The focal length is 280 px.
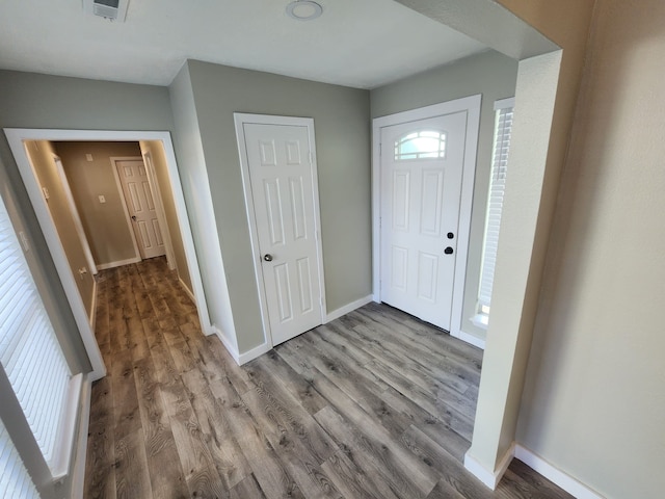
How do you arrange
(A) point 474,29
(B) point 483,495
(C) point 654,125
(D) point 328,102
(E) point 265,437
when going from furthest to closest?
(D) point 328,102 > (E) point 265,437 > (B) point 483,495 > (C) point 654,125 > (A) point 474,29

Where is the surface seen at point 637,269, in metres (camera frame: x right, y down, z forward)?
(1.13, 0.08, 1.02)

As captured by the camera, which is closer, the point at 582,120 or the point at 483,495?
the point at 582,120

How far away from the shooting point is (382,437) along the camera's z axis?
1.72 m

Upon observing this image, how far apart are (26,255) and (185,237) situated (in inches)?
41.5

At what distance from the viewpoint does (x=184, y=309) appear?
3.48 metres

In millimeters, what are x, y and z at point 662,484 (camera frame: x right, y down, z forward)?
(1333, 951, 1115)

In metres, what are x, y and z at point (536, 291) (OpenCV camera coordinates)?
(0.92, 0.19, 1.24)

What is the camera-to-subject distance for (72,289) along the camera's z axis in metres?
2.17

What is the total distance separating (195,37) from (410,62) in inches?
57.5

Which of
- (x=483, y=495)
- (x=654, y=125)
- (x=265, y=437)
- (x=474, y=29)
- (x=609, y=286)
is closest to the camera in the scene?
(x=474, y=29)

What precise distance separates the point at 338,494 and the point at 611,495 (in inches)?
50.1

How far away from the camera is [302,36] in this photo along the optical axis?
1.57m

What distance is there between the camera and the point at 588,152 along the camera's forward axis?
105 cm

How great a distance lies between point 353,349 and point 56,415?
204cm

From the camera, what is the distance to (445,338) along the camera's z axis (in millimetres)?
2623

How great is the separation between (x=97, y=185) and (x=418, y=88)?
5637mm

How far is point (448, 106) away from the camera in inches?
86.3

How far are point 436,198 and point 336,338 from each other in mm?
1638

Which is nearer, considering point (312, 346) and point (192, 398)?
point (192, 398)

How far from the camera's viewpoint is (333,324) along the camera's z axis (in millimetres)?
2973

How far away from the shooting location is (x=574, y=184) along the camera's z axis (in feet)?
3.62
